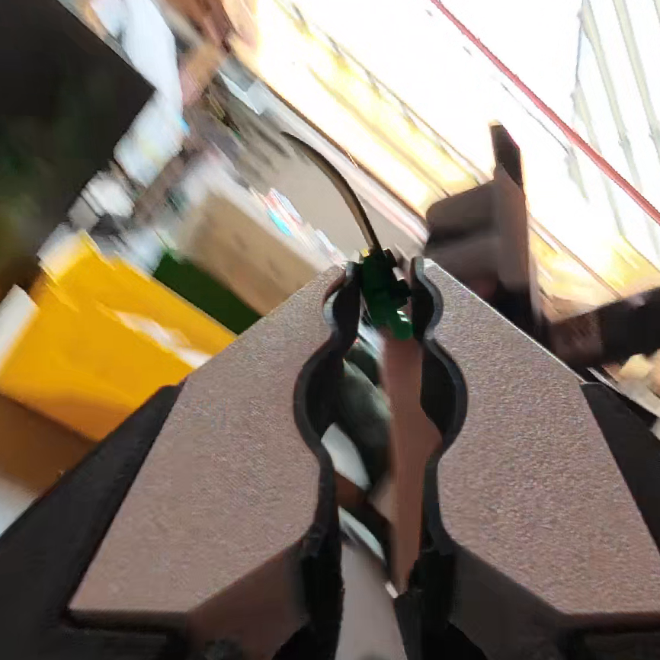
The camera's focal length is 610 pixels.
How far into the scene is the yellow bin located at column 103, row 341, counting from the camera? It's about 50.8cm away.
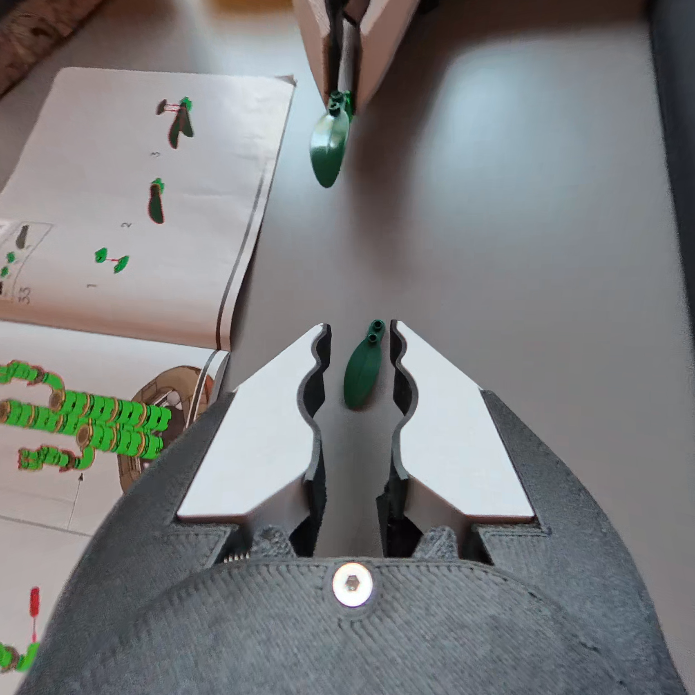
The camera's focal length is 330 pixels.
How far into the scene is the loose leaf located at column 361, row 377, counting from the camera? It's about 16.3cm away.
